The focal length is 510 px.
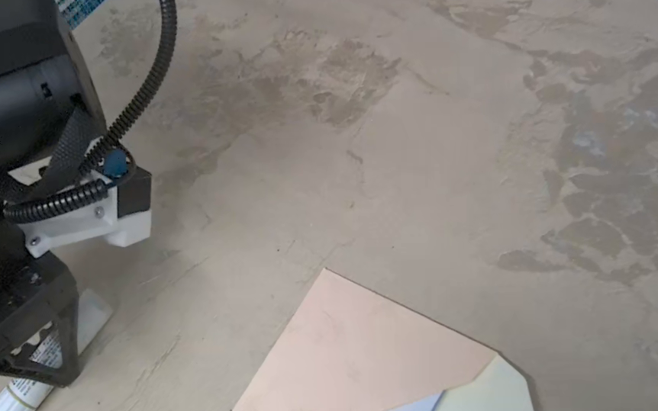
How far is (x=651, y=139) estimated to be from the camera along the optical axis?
342mm

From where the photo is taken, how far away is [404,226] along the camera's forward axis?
13.58 inches

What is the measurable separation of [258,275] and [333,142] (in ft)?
0.378

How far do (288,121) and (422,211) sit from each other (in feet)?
0.451

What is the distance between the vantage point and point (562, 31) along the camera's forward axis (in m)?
0.408

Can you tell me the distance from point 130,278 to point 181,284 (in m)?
0.046

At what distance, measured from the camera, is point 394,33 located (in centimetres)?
45.2

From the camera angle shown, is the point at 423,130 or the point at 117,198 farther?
the point at 423,130

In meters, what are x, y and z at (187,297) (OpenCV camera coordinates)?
(-0.101, 0.061, 0.350)

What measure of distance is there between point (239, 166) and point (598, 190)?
0.790 ft

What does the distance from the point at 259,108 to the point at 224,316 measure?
181 millimetres

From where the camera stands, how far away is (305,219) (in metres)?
0.365

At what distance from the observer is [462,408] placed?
0.276 meters

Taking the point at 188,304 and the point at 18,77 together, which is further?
the point at 188,304

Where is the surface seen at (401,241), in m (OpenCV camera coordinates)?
(0.043, 0.022, 0.339)

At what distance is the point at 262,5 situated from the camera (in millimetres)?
527

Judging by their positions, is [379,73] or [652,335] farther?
[379,73]

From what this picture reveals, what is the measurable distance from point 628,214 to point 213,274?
0.828ft

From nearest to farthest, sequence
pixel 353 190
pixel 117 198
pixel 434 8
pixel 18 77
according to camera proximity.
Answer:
pixel 18 77 → pixel 117 198 → pixel 353 190 → pixel 434 8

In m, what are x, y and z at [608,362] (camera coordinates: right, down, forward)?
(0.134, 0.073, 0.277)

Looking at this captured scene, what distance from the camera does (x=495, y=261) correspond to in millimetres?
319

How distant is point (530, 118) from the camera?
0.371 meters

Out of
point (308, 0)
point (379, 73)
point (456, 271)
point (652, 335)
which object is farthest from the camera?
point (308, 0)
